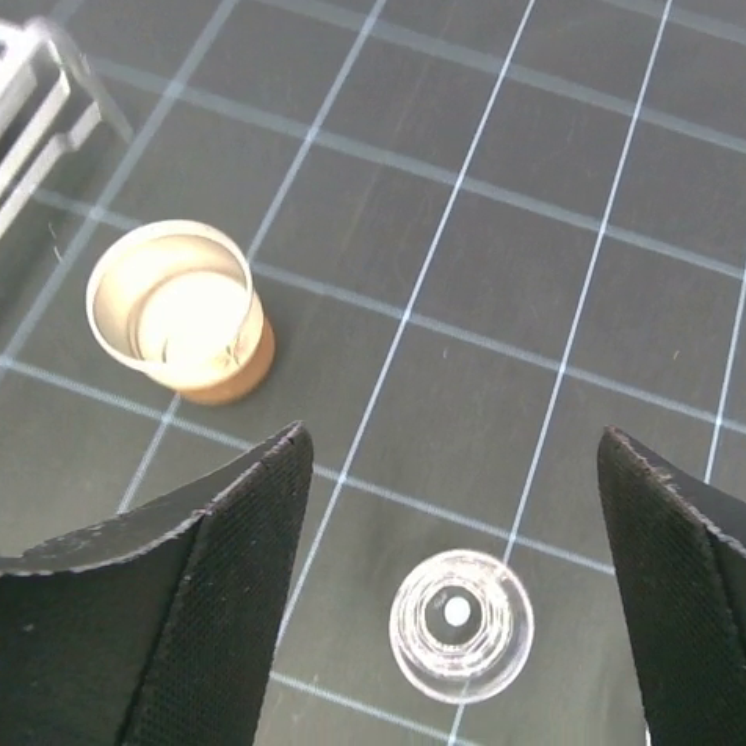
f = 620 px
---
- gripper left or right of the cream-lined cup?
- Right
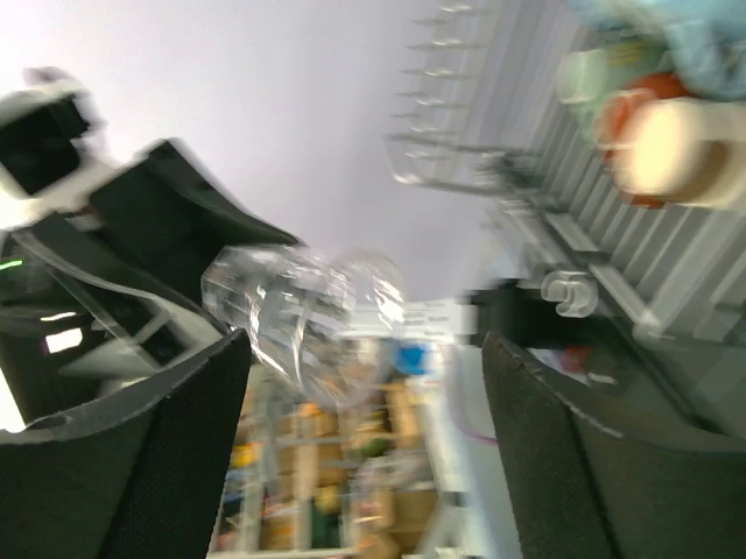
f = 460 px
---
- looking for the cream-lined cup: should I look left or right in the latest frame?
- Right
